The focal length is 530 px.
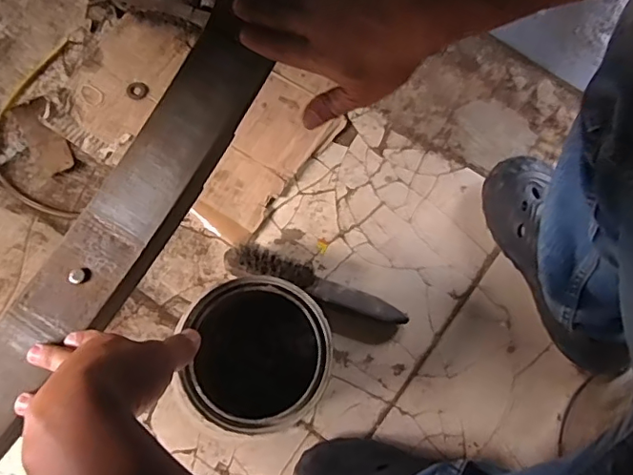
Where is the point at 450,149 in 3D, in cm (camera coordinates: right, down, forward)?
(18.7, -12.3, 74.6)

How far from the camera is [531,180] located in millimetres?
665

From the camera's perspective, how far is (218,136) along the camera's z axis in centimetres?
45.9

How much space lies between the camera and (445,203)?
0.721 metres

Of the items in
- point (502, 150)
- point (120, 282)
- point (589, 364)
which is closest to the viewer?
point (120, 282)

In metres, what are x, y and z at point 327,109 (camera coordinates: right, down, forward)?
(0.009, -0.104, 0.431)

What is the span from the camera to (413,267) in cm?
69.6

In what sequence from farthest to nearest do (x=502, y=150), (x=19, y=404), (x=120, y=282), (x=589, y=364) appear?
(x=502, y=150), (x=589, y=364), (x=120, y=282), (x=19, y=404)

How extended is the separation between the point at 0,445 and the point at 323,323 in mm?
287

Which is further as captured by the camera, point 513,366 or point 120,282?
point 513,366

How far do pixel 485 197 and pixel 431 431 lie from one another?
303 mm

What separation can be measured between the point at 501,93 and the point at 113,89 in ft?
1.785

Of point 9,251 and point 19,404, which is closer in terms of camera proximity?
point 19,404

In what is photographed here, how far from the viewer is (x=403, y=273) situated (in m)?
0.693

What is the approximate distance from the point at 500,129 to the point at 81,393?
650 millimetres

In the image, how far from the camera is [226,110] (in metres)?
0.458

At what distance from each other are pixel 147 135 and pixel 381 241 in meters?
0.350

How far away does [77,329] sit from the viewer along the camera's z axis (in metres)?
0.420

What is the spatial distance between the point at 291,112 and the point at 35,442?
1.888 ft

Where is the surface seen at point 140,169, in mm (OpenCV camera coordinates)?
(-150, -58, 454)

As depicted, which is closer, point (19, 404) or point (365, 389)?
point (19, 404)

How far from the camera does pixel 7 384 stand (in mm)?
398

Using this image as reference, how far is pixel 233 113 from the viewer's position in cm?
45.8
